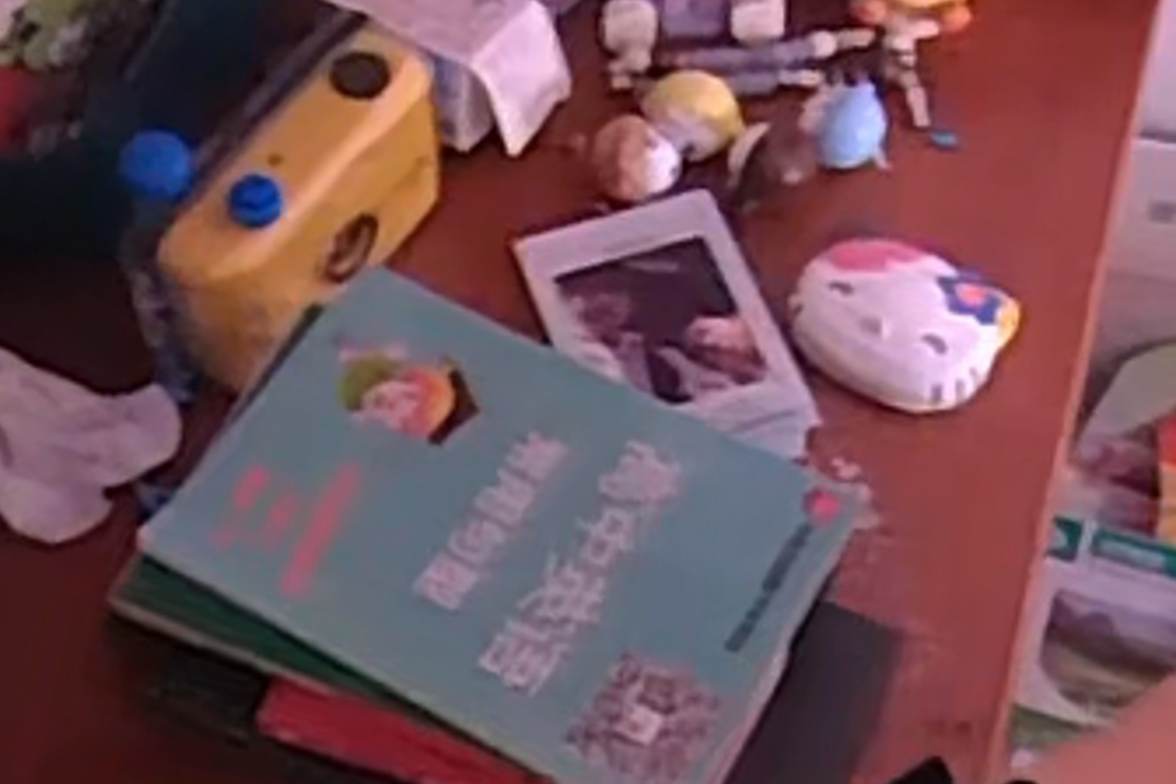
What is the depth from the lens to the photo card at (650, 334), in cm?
61.8
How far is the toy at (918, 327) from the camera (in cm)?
62.1
